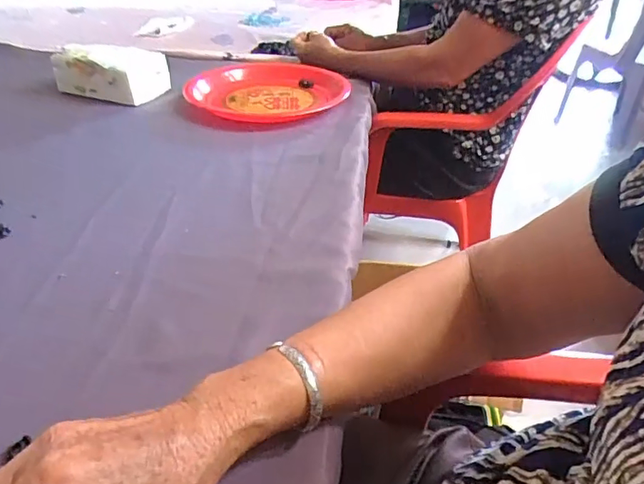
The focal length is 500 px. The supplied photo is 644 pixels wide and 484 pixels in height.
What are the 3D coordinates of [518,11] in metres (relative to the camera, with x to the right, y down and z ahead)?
(0.293, -0.344, 0.754)

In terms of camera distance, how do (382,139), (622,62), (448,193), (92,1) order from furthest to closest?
(622,62), (92,1), (448,193), (382,139)

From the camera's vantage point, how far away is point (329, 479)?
0.303m

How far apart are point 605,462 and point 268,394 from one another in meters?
0.167

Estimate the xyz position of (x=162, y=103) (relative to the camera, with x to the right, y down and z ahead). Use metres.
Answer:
(-0.253, -0.218, 0.796)

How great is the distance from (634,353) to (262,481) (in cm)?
21.1

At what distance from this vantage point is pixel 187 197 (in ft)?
1.824

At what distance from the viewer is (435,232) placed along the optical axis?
143.8cm

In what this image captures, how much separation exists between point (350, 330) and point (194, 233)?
23.9 cm

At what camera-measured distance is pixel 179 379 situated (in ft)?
1.170

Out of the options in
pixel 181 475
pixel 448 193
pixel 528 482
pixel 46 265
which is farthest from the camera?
pixel 448 193

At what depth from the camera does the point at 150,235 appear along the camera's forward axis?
49.9 centimetres

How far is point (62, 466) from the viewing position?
0.225m

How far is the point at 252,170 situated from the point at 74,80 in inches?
15.77

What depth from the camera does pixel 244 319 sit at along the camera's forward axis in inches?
15.79

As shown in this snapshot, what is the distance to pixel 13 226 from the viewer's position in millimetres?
506

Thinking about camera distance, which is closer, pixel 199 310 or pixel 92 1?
pixel 199 310

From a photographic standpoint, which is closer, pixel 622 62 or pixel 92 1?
pixel 92 1

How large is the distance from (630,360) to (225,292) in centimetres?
29.6

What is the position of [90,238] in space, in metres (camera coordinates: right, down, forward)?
(-0.226, -0.003, 0.492)

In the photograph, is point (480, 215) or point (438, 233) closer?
point (480, 215)

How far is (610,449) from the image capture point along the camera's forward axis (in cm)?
22.6

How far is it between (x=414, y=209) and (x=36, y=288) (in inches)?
28.70
